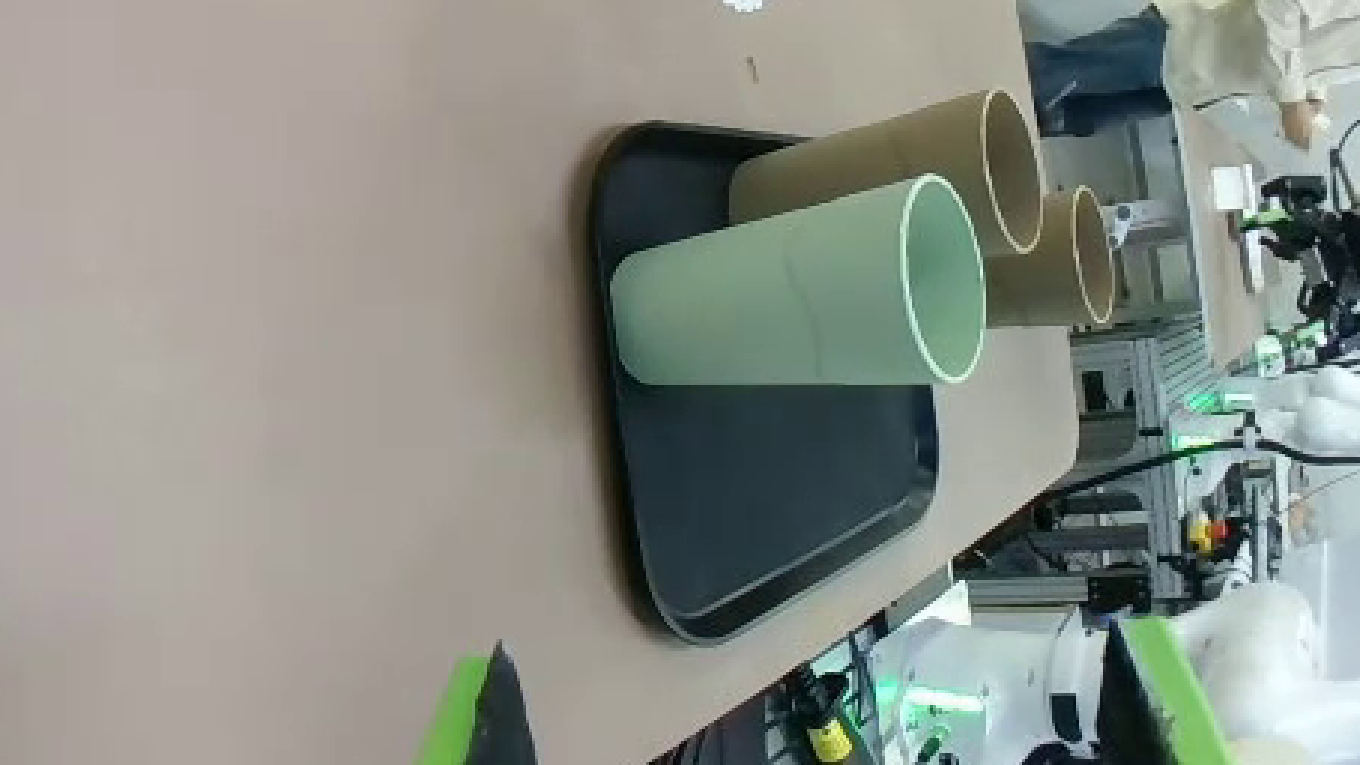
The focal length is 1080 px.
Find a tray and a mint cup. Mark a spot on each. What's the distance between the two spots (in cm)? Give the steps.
Tray: at (769, 527), depth ≈ 59.3 cm
Mint cup: at (802, 321), depth ≈ 43.6 cm
Difference in the image plane ≈ 12.6 cm
Depth difference = 59.3 − 43.6 = 15.7 cm
Total distance = √(difference in the image plane² + depth difference²) = √(12.6² + 15.7²) = 20.1 cm
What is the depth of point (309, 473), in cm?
35.3
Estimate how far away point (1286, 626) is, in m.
0.847
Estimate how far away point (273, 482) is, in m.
0.339
